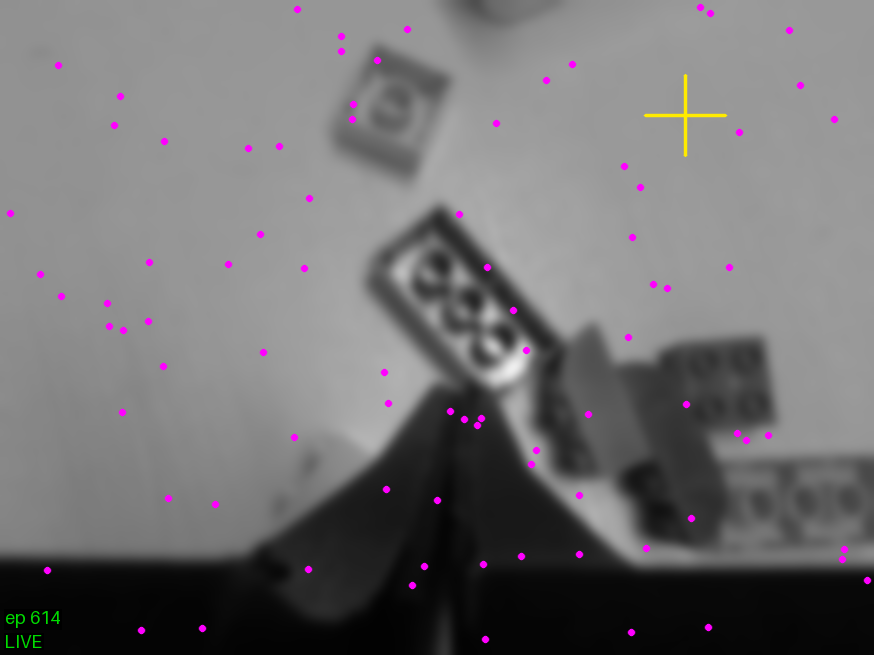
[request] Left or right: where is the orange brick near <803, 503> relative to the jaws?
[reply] right
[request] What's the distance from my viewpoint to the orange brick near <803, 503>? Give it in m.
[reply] 0.315m
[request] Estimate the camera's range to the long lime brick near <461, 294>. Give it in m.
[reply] 0.312m
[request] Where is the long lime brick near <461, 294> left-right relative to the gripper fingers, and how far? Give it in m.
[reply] left: 0.008m
